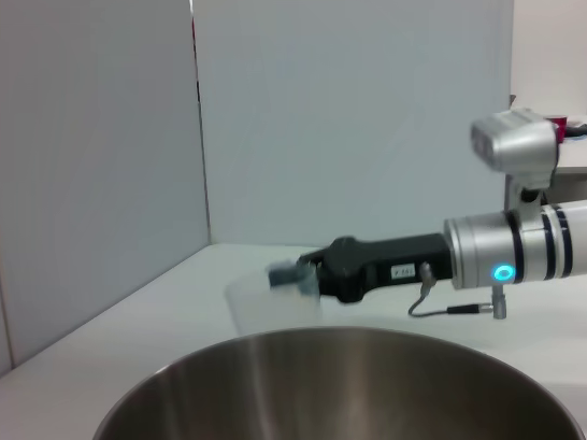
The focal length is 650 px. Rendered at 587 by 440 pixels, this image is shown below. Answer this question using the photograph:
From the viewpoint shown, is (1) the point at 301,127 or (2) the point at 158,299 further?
(1) the point at 301,127

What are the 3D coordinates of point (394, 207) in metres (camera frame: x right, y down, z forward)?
(0.129, -0.017, 0.850)

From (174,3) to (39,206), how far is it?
1.148ft

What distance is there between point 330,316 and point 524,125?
284mm

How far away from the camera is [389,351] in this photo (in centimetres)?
39.8

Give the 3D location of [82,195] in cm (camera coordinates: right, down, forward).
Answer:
(-21.1, -2.5, 65.0)

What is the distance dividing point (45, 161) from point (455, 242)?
0.37m

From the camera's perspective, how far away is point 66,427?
47.1 cm

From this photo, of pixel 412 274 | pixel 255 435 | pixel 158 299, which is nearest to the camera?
pixel 255 435

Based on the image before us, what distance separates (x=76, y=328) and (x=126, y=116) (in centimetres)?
23.7

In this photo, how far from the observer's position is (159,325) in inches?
25.47

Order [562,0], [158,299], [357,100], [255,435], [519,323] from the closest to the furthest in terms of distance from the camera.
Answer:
[255,435] → [519,323] → [158,299] → [357,100] → [562,0]

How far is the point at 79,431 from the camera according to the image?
0.47m

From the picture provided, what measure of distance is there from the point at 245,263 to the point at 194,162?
155 millimetres

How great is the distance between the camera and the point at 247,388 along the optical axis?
1.293ft

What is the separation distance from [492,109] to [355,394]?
495 millimetres

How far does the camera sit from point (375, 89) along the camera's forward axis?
2.693 feet

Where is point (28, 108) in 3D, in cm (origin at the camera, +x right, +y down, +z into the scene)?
(-23.4, -9.9, 57.7)

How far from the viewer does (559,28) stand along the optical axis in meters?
2.41

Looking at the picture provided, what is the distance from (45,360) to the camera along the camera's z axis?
57.9 centimetres

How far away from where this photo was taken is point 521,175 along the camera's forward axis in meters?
0.46

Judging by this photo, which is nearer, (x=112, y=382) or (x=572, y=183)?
(x=112, y=382)

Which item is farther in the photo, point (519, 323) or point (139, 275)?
point (139, 275)
